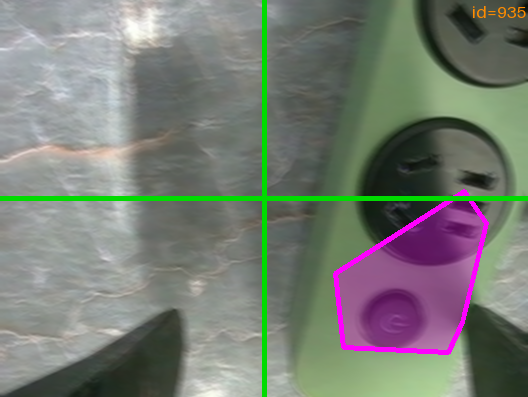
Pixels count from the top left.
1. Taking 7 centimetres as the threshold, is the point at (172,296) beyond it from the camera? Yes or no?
yes
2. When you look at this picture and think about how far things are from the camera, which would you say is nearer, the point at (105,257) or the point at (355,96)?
the point at (355,96)
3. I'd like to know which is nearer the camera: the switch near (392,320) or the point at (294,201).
the switch near (392,320)
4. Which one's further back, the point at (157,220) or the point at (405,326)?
the point at (157,220)
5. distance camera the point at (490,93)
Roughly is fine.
about 13 centimetres
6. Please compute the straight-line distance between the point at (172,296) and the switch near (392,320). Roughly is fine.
about 7 centimetres
